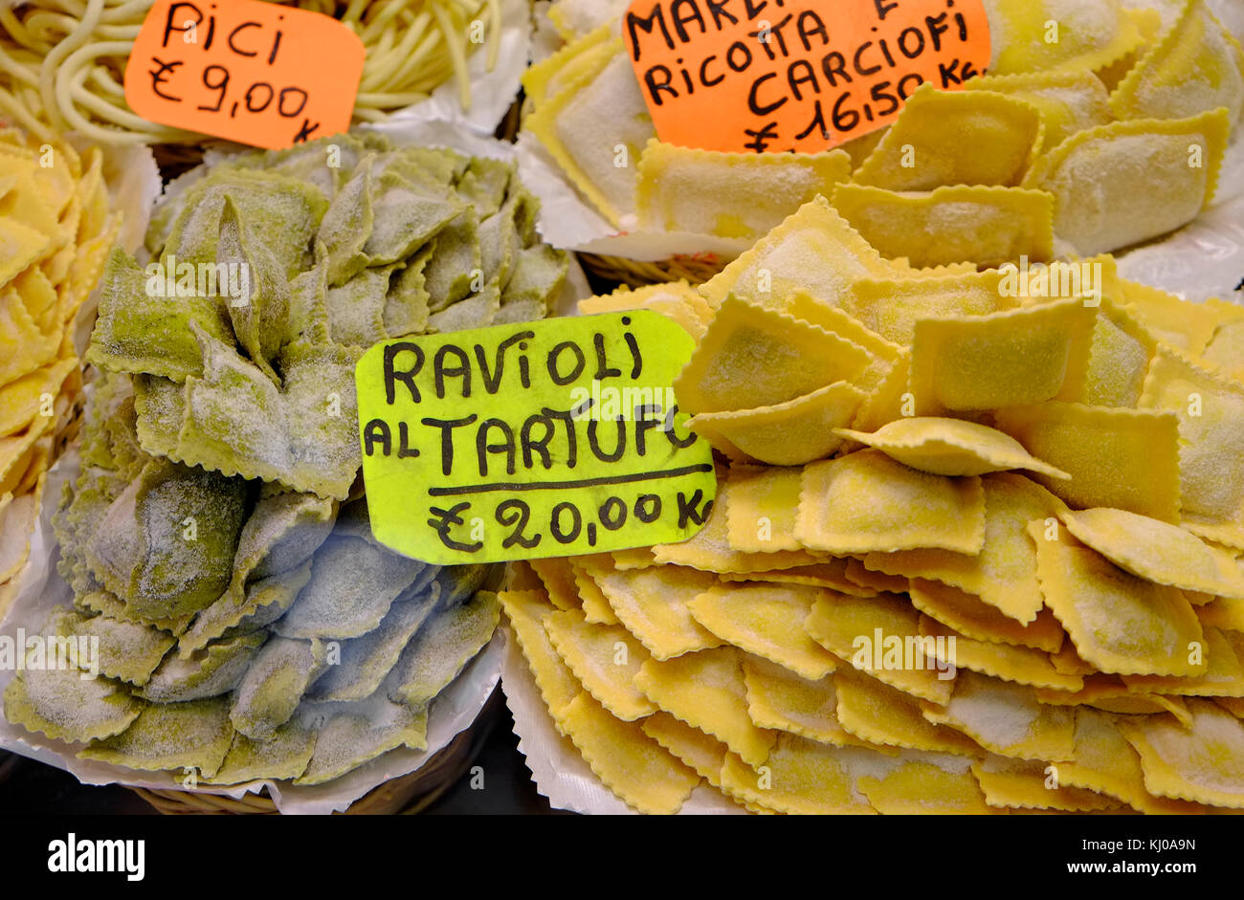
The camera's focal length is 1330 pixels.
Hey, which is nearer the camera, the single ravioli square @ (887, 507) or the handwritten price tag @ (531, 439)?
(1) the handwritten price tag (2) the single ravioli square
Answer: 2
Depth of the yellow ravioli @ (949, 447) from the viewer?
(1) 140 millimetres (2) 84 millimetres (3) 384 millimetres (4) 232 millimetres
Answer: 3
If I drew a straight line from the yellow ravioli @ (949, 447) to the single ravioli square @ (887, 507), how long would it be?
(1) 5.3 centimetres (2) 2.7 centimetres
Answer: 2
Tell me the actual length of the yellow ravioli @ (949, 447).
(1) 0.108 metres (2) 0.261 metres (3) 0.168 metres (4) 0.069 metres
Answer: 4
